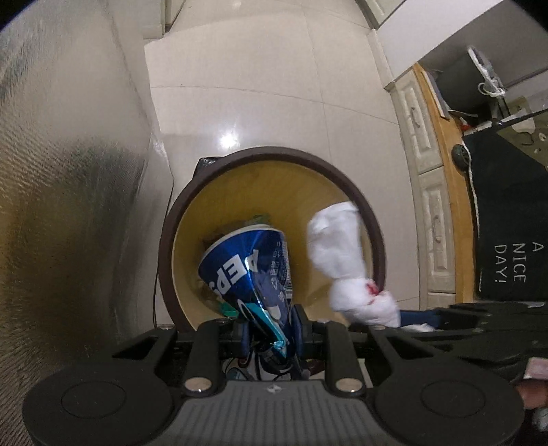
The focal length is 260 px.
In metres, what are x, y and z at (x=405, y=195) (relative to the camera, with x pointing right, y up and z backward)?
(0.566, 0.233, -0.970)

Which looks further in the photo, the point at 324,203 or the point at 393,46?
the point at 393,46

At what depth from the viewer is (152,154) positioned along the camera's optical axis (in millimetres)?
396

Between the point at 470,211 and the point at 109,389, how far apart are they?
1.072 metres

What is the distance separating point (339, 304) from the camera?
20.2cm

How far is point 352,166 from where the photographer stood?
0.897 meters

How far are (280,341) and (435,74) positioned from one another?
128.1 centimetres

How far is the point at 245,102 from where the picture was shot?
31.22 inches

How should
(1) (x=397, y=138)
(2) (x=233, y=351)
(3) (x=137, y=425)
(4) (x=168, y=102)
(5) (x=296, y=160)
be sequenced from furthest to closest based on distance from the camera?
(1) (x=397, y=138)
(4) (x=168, y=102)
(5) (x=296, y=160)
(2) (x=233, y=351)
(3) (x=137, y=425)

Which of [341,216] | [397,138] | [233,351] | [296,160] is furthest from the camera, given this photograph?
[397,138]

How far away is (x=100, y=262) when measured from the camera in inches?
10.37

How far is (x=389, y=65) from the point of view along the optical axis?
937 mm

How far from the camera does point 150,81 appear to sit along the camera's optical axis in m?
0.698

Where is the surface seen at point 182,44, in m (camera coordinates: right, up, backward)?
(-0.367, 0.832, -0.733)

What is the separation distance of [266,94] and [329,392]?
0.974 m

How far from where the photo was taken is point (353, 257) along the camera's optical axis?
8.07 inches

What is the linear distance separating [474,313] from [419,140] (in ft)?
3.299

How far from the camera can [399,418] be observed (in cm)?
4.4

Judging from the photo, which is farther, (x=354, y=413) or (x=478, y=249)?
(x=478, y=249)

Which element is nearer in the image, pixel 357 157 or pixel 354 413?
pixel 354 413

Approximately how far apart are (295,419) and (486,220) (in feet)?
3.288

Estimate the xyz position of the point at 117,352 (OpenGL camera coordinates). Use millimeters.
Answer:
(-54, -35, -71)

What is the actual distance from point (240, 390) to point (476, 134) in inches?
42.18
